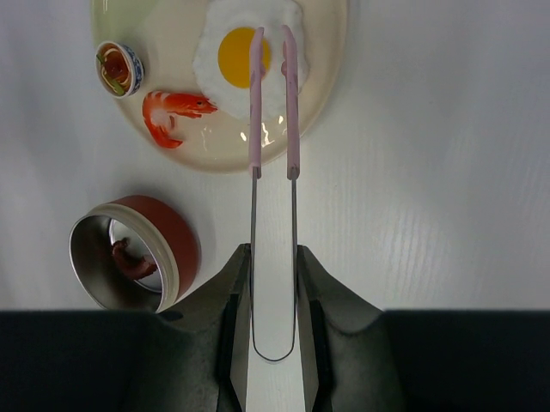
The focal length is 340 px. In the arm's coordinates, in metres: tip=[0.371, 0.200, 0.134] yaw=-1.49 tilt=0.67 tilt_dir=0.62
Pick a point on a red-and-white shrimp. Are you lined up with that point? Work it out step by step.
Red-and-white shrimp: pixel (161, 106)
Spot straight below the gripper: (336, 190)
Offset right in the picture ≈ -0.139 m
Offset up in the picture ≈ 0.062 m
Picture right, in the arm's axes = (cos(yaw), sin(yaw)) = (cos(-1.49), sin(-1.49)) = (0.081, -0.997)
Picture up, in the arm's axes = (-sin(yaw), cos(yaw)) = (0.997, 0.081)
Move = offset right · picture right + offset up · picture up = -0.139 · (0.081, -0.997) + 0.062 · (0.997, 0.081) = (0.051, 0.144) m
New position = tip + move = (0.371, 0.200) + (0.051, 0.144) = (0.422, 0.344) m
Length of the move = √(0.051² + 0.144²) = 0.153 m
Lined up (within 0.02 m)? 0.153 ≥ 0.02, so no
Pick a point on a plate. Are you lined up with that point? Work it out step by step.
Plate: pixel (161, 29)
Spot straight below the gripper: (336, 190)
Offset right in the picture ≈ -0.141 m
Offset up in the picture ≈ 0.121 m
Picture right, in the arm's axes = (cos(yaw), sin(yaw)) = (cos(-1.49), sin(-1.49)) = (0.081, -0.997)
Picture up, in the arm's axes = (-sin(yaw), cos(yaw)) = (0.997, 0.081)
Move = offset right · picture right + offset up · picture up = -0.141 · (0.081, -0.997) + 0.121 · (0.997, 0.081) = (0.109, 0.150) m
New position = tip + move = (0.371, 0.200) + (0.109, 0.150) = (0.480, 0.350) m
Length of the move = √(0.109² + 0.150²) = 0.185 m
Lined up (within 0.02 m)? 0.185 ≥ 0.02, so no
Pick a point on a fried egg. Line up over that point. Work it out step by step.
Fried egg: pixel (220, 62)
Spot straight below the gripper: (336, 190)
Offset right in the picture ≈ -0.086 m
Offset up in the picture ≈ 0.093 m
Picture right, in the arm's axes = (cos(yaw), sin(yaw)) = (cos(-1.49), sin(-1.49)) = (0.081, -0.997)
Picture up, in the arm's axes = (-sin(yaw), cos(yaw)) = (0.997, 0.081)
Move = offset right · picture right + offset up · picture up = -0.086 · (0.081, -0.997) + 0.093 · (0.997, 0.081) = (0.086, 0.093) m
New position = tip + move = (0.371, 0.200) + (0.086, 0.093) = (0.457, 0.293) m
Length of the move = √(0.086² + 0.093²) = 0.127 m
Lined up already (within 0.02 m)? 0.127 ≥ 0.02, so no
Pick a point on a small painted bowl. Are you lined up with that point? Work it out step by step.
Small painted bowl: pixel (115, 57)
Spot straight below the gripper: (336, 190)
Offset right in the picture ≈ -0.171 m
Offset up in the picture ≈ 0.099 m
Picture right, in the arm's axes = (cos(yaw), sin(yaw)) = (cos(-1.49), sin(-1.49)) = (0.081, -0.997)
Picture up, in the arm's axes = (-sin(yaw), cos(yaw)) = (0.997, 0.081)
Move = offset right · picture right + offset up · picture up = -0.171 · (0.081, -0.997) + 0.099 · (0.997, 0.081) = (0.085, 0.179) m
New position = tip + move = (0.371, 0.200) + (0.085, 0.179) = (0.456, 0.379) m
Length of the move = √(0.085² + 0.179²) = 0.198 m
Lined up (within 0.02 m)? 0.198 ≥ 0.02, so no
